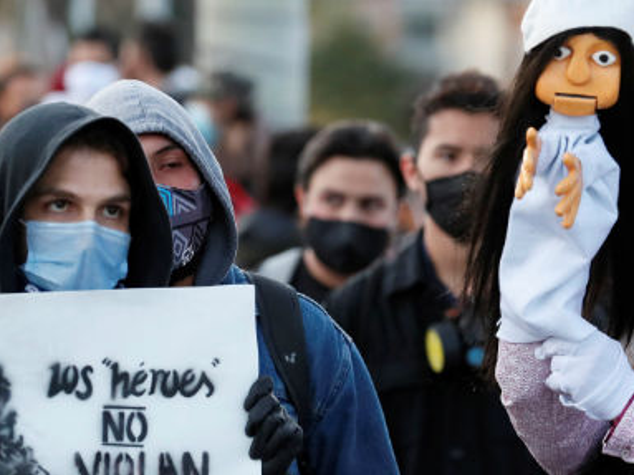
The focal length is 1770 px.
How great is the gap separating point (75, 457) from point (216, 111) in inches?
257

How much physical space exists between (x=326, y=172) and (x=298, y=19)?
5.29 m

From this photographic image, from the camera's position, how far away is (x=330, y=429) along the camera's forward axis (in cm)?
306

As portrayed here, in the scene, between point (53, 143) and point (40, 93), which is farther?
point (40, 93)

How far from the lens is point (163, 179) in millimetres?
3225

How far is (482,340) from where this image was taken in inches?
164

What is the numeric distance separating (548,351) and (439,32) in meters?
67.5

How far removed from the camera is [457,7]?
68.8 metres

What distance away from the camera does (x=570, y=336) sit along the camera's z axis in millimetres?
2892

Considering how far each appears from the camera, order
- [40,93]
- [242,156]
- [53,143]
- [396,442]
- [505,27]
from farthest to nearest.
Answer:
[505,27] → [40,93] → [242,156] → [396,442] → [53,143]

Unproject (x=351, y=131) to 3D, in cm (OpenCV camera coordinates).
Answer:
(11, -32, 539)

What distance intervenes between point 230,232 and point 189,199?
101 mm

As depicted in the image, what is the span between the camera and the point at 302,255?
5466 mm

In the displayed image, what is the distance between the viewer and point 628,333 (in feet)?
10.3

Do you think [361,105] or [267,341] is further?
[361,105]

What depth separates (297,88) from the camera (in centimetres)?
1062

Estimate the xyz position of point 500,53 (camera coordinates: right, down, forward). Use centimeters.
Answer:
(688, -688, 6661)

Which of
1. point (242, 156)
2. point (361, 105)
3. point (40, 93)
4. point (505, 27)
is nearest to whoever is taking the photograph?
point (242, 156)

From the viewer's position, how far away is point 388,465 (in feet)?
10.2

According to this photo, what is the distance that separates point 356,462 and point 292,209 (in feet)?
11.9

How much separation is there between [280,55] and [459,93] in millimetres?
5739

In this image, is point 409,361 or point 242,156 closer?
point 409,361

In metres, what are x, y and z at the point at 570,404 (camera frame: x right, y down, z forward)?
(0.42, 0.28, 2.95)
